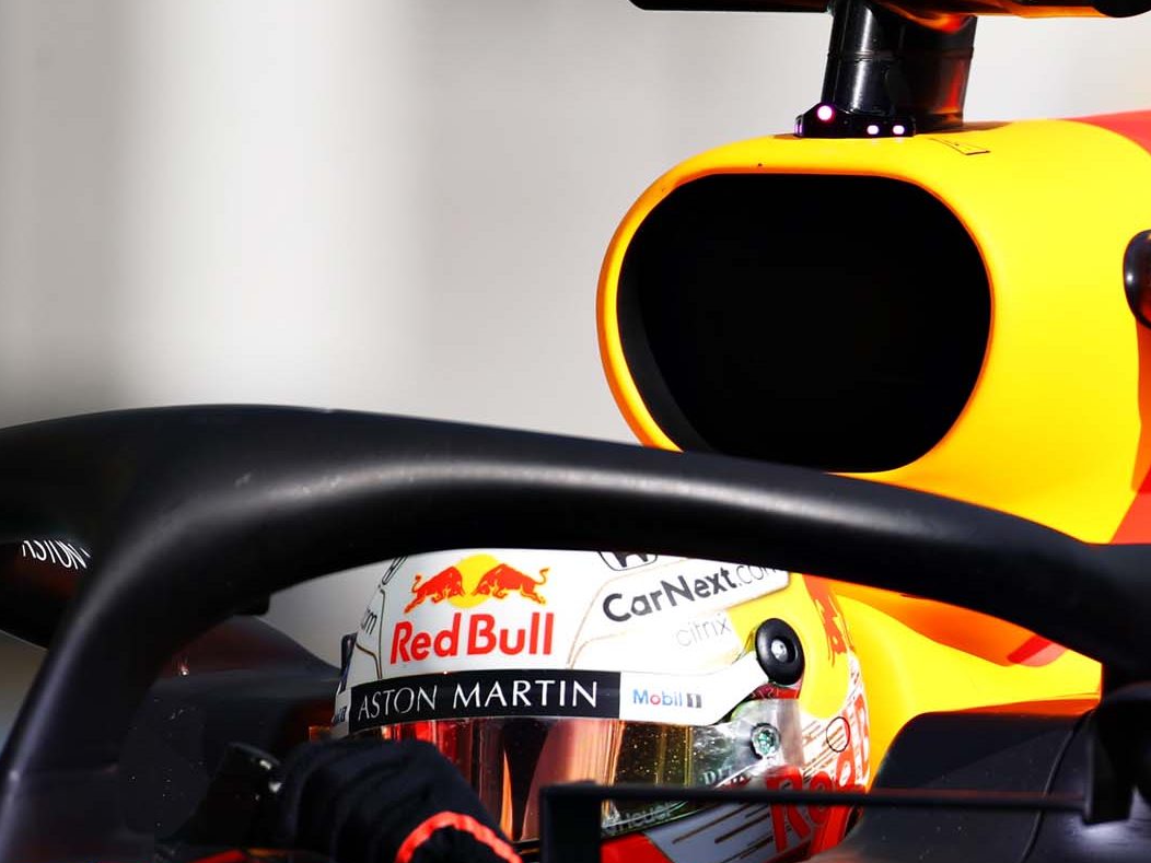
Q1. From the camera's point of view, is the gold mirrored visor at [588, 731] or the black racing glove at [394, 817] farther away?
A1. The gold mirrored visor is more distant.

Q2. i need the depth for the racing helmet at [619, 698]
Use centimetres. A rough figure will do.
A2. Roughly 225 cm from the viewpoint.

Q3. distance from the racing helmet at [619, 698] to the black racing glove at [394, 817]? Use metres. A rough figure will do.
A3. Around 0.47 m, point to point.

